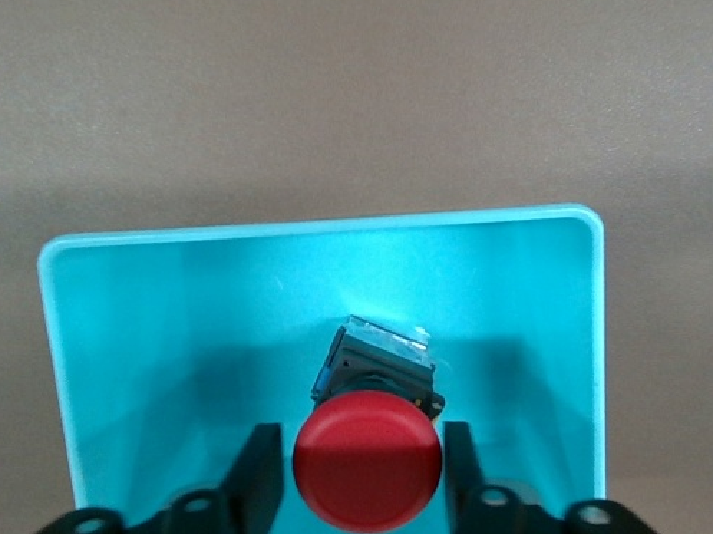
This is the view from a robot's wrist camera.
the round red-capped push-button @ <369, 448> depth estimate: 6 inches
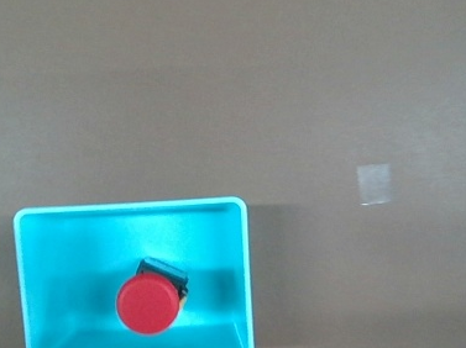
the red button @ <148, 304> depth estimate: 12 inches
